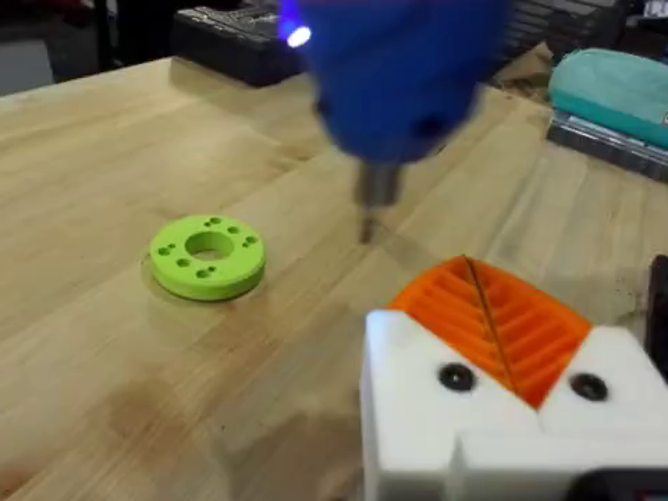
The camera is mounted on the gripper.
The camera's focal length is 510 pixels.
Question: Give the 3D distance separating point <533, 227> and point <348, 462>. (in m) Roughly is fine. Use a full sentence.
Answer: The straight-line distance between point <533, 227> and point <348, 462> is 0.36 m.

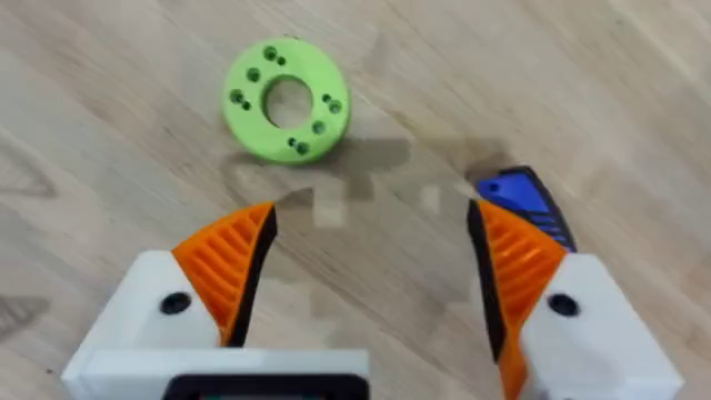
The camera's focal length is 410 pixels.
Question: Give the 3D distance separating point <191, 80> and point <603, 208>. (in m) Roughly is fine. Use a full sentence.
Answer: The straight-line distance between point <191, 80> and point <603, 208> is 0.34 m.

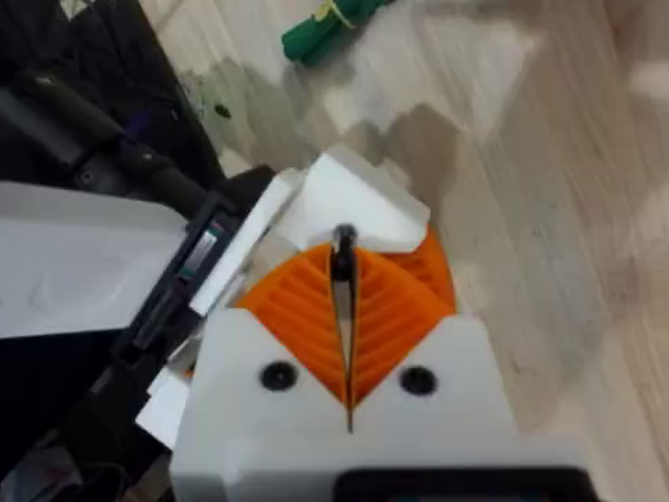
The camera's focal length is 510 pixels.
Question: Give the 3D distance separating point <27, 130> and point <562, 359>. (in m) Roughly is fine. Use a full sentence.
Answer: The straight-line distance between point <27, 130> and point <562, 359> is 0.36 m.

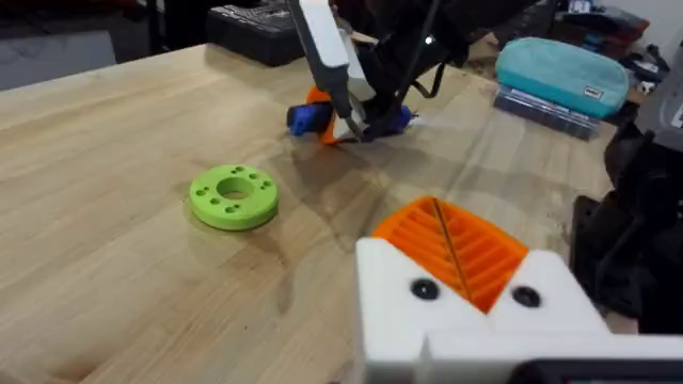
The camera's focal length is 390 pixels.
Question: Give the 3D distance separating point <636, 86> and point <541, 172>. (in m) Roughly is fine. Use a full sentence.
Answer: The straight-line distance between point <636, 86> and point <541, 172> is 0.94 m.

